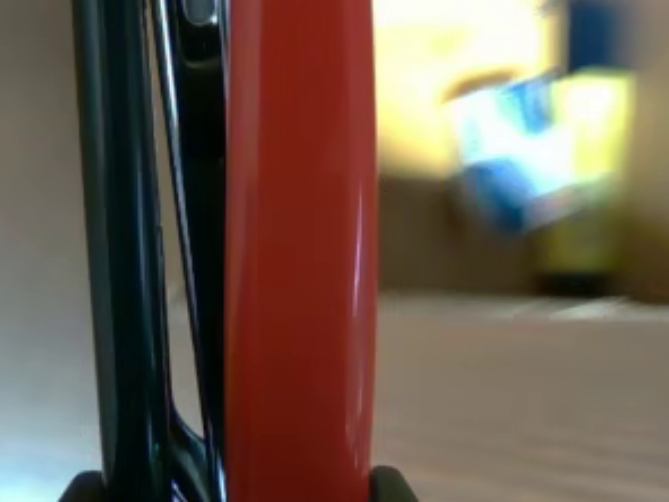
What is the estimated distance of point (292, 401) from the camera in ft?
0.228

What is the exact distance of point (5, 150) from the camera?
0.232 m

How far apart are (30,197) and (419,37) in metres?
0.148

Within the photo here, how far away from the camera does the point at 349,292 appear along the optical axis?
0.229 ft

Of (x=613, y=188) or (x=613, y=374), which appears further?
(x=613, y=374)

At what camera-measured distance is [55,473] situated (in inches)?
9.28

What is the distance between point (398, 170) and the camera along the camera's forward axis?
273 millimetres

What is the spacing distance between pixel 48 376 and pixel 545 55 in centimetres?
21.6

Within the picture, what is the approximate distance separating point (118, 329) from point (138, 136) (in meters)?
0.021

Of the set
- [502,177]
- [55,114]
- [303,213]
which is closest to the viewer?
[303,213]

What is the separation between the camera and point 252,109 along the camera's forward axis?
67mm

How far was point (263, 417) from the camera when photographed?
2.73 inches

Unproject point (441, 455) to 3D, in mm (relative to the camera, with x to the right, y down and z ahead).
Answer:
(40, 78, 289)

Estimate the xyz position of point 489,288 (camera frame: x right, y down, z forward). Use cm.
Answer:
(5.8, 1.4, 29.3)

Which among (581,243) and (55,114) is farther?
(581,243)

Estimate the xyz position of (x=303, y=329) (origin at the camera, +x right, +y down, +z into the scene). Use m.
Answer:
(-0.003, 0.007, 0.069)

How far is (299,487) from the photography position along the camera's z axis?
2.76 inches

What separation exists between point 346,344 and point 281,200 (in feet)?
0.049

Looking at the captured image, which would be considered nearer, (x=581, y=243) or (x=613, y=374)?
(x=581, y=243)

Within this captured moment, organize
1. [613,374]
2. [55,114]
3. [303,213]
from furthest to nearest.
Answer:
[613,374]
[55,114]
[303,213]

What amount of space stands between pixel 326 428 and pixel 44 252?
0.192 m

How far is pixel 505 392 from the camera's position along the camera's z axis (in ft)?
0.982

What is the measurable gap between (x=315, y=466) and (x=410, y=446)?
222 mm
